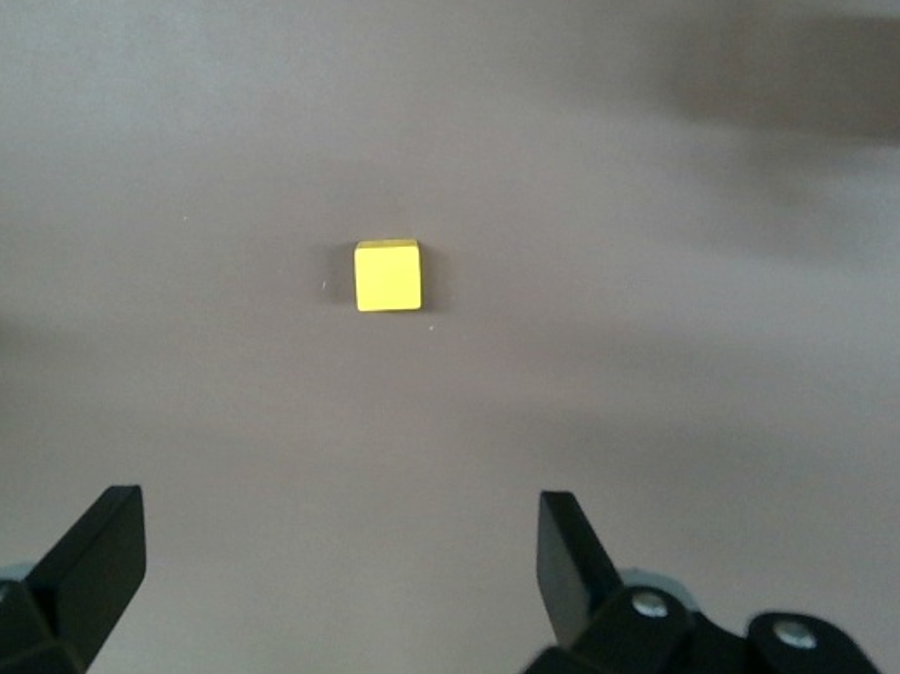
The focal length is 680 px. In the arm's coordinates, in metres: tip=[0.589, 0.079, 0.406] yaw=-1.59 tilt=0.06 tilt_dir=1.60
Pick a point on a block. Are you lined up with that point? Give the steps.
Block: at (388, 277)
Where the gripper would land: (401, 284)
Error right in the image ≈ -0.010 m
Error up in the image ≈ 0.006 m
Image right, in the arm's axes = (cos(yaw), sin(yaw)) = (cos(-1.59), sin(-1.59)) = (-0.019, -1.000)
Image up, in the arm's axes = (-sin(yaw), cos(yaw)) = (1.000, -0.019)
Move = error right · image right + error up · image up = -0.010 · (-0.019, -1.000) + 0.006 · (1.000, -0.019) = (0.006, 0.010) m
New position = tip + move = (0.589, 0.079) + (0.006, 0.010) = (0.595, 0.089) m
Length of the move = √(0.006² + 0.010²) = 0.012 m
Lined up (within 0.02 m)? 0.012 < 0.02, so yes
